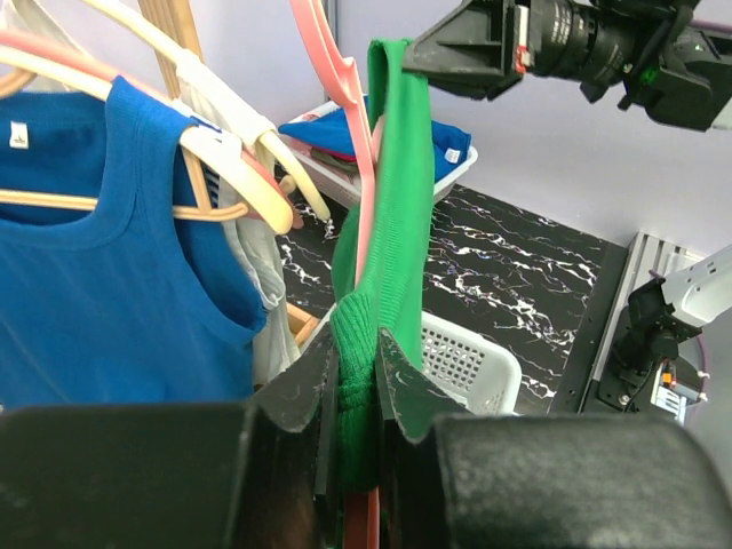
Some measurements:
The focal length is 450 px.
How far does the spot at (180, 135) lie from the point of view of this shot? 26.5 centimetres
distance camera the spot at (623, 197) 86.0 centimetres
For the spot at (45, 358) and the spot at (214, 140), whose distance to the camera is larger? The spot at (45, 358)
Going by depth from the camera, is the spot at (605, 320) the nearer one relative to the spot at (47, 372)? No
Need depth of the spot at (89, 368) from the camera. 47.8 centimetres
